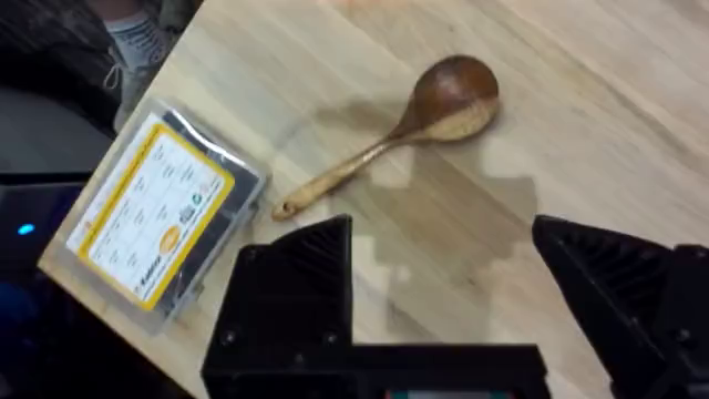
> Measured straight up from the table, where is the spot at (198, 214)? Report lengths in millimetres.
36 millimetres
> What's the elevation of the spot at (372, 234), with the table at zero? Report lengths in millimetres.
0 millimetres
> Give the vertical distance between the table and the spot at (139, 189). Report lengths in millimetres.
31 millimetres
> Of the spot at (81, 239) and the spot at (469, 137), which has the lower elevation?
The spot at (469, 137)
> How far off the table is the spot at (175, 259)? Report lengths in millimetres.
35 millimetres
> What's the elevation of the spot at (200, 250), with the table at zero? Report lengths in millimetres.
36 millimetres
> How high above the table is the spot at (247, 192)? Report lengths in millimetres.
34 millimetres
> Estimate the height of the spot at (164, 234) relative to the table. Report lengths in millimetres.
35 millimetres
